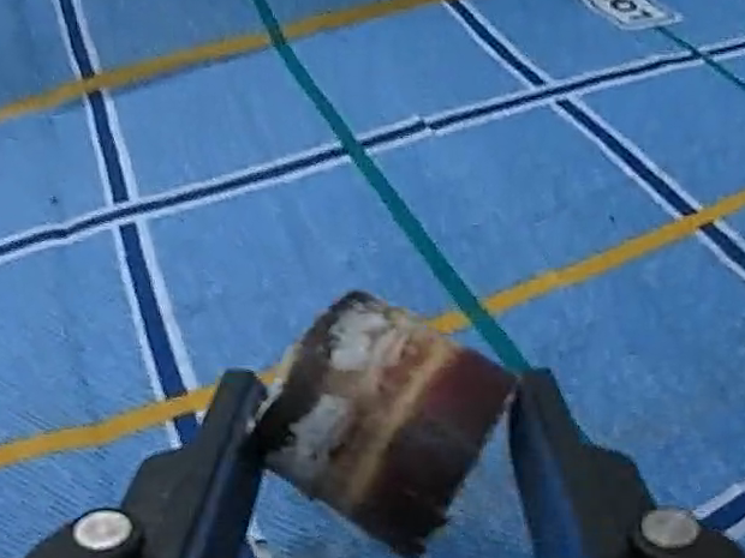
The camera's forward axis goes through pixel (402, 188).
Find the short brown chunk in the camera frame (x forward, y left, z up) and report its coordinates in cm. [9.5, -0.1, -3.2]
